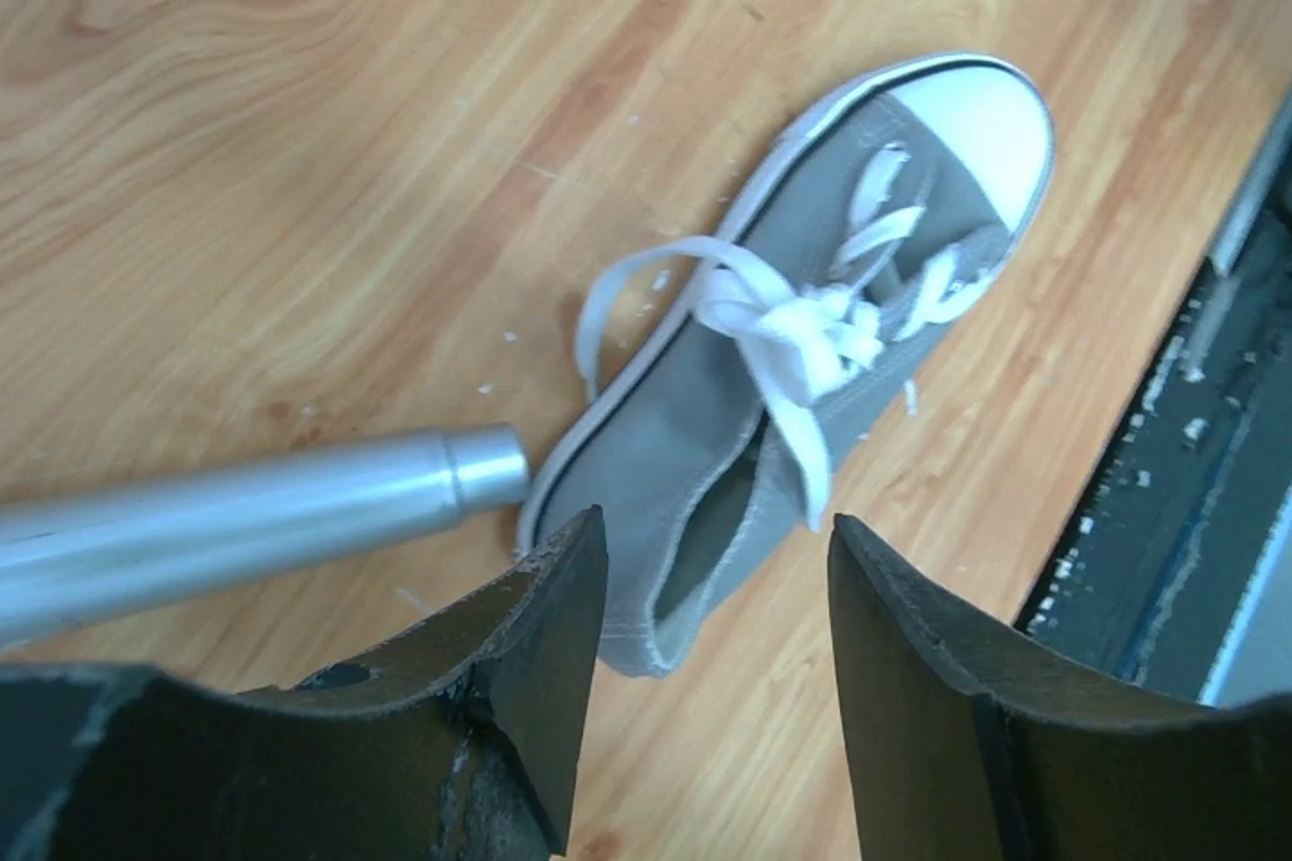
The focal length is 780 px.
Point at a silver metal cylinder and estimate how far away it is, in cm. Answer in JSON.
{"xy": [63, 564], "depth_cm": 17.7}
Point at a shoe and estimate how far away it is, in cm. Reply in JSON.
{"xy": [855, 252], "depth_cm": 24.0}
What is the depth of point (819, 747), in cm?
29.9
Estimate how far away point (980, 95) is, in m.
0.270
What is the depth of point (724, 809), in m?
0.283
